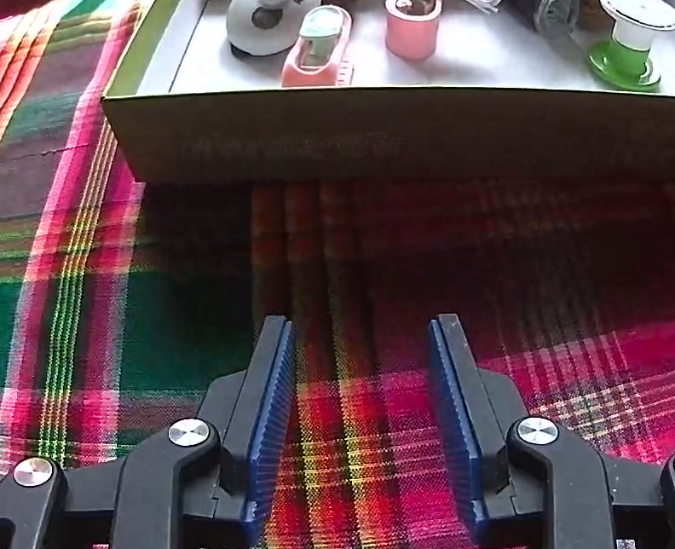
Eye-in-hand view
Which is nearer to us in this shot, the spot at pixel (86, 450) or the spot at pixel (53, 229)? Tell me briefly.
Closer: the spot at pixel (86, 450)
Estimate the camera's range to the spot at pixel (422, 467). Measure in meters. Answer in a sentence.
The spot at pixel (422, 467) sits about 0.11 metres away.
Please estimate how far the spot at pixel (149, 200) lies from the spot at pixel (86, 450). Measure in meters. Answer in a sentence.
That's roughly 0.08 metres.
Not the pixel distance, the real one: how far is the spot at pixel (372, 256) from the spot at pixel (563, 323)? Measure in meters. Answer in a sentence.
It comes to 0.06 metres.
the spot at pixel (436, 332) further than 0.18 metres from cam
No
What depth would a depth sensor at the camera report for the spot at pixel (372, 256)? Measure in meters. Answer in a sentence.
It's roughly 0.15 metres from the lens.
